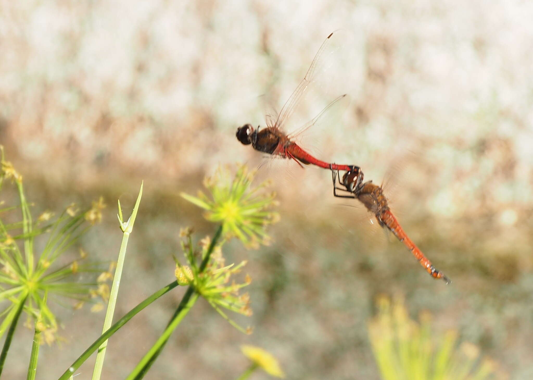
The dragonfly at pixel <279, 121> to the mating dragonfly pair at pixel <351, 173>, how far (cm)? 2.5 cm.
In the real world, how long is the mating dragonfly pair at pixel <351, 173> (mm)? 67 mm.
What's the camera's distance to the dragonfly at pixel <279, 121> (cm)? 19.1 cm.
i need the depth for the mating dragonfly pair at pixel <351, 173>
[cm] 19.1 cm.
